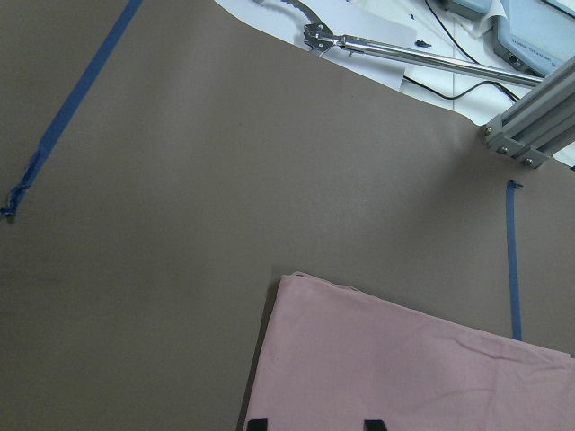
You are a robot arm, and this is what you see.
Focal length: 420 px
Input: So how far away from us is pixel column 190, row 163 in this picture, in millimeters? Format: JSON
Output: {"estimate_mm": 323}
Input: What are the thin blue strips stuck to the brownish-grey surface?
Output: They look like strips of blue tape.
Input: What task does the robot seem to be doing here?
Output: It seems to be handling a cloth laid on the table, perhaps to fold or spread it.
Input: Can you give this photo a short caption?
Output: Pink cloth on a taped tabletop
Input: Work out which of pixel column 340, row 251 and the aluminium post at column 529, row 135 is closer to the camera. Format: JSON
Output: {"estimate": "pixel column 340, row 251"}
